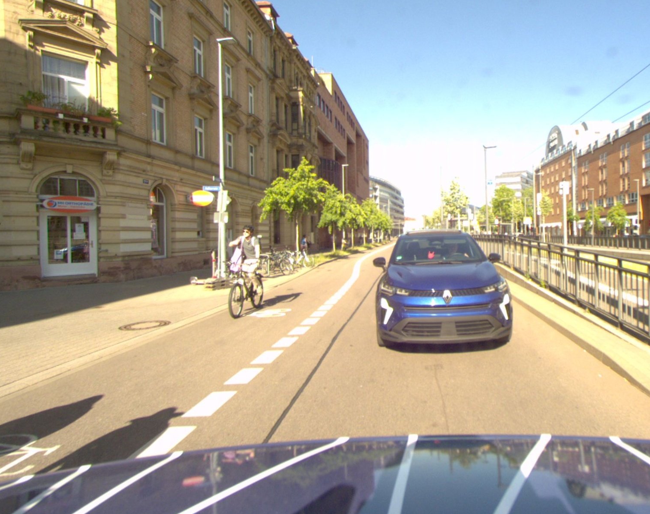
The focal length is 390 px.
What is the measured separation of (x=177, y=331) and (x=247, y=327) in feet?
3.95

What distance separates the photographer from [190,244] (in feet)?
64.5

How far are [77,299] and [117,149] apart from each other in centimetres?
495

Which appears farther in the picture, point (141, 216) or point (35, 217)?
point (141, 216)

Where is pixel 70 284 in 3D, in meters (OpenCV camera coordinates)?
(-7.80, 0.82, 14.95)

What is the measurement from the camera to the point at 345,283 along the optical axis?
47.2 feet

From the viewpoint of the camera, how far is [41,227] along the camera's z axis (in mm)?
14798

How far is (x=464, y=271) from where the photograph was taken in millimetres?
5261

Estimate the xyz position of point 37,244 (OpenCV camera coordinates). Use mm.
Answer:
(-8540, -455, 14611)

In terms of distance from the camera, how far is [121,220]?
617 inches

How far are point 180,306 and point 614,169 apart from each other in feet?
240

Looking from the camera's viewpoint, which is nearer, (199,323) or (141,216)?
(199,323)

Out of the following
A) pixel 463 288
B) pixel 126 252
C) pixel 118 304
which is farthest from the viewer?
pixel 126 252

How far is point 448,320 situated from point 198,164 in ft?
59.3

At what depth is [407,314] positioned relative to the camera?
448 cm

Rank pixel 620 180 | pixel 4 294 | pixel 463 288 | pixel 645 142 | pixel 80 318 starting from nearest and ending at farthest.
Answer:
pixel 463 288 → pixel 80 318 → pixel 4 294 → pixel 645 142 → pixel 620 180

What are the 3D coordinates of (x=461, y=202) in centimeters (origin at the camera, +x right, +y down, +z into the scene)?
(1072, -424, 2863)

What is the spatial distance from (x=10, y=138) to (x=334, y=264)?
15.1 m

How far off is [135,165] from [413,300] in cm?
1455

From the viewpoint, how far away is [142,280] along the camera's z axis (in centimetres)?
1655

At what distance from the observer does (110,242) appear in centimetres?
1548

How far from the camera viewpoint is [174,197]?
18.5 m

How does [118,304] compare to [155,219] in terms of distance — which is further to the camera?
[155,219]
